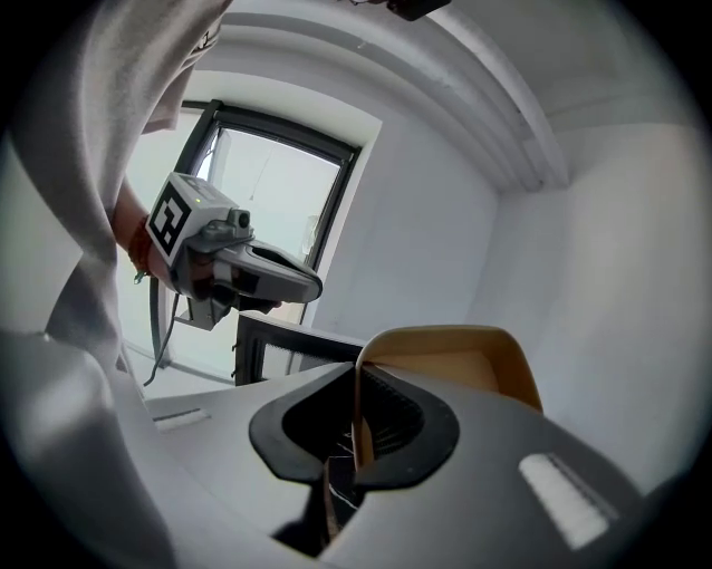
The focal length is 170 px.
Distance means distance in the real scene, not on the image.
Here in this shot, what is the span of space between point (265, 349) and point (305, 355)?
0.319 feet

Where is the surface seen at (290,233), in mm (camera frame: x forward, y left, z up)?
(1087, 448, 347)

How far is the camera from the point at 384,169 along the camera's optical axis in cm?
63.5

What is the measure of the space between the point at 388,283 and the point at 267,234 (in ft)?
2.874

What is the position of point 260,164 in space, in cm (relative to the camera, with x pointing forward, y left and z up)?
(81.7, 58.4, 72.9)

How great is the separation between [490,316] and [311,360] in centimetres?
105.9

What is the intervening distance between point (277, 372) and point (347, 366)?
15.01 inches

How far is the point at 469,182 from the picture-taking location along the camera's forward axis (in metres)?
0.800

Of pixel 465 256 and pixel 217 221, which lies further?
pixel 465 256

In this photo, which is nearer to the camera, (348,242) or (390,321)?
(348,242)

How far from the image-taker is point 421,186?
2.336ft

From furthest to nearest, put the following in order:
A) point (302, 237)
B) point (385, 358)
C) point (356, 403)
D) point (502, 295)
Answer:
point (302, 237) → point (502, 295) → point (385, 358) → point (356, 403)

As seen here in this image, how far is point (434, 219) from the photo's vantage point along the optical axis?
0.779 meters

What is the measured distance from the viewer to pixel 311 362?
0.385 metres

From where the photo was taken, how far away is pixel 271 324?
0.341 metres

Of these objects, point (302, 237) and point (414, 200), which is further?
point (302, 237)

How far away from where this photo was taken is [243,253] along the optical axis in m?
0.135

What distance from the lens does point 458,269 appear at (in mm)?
918

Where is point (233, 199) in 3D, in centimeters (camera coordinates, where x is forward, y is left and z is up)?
(87.6, 78.8, 54.6)

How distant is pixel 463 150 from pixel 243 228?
1.141 m

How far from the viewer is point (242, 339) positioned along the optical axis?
33.8cm

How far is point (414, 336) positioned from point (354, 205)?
2.054ft

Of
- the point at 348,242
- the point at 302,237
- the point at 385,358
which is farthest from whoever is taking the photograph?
the point at 302,237
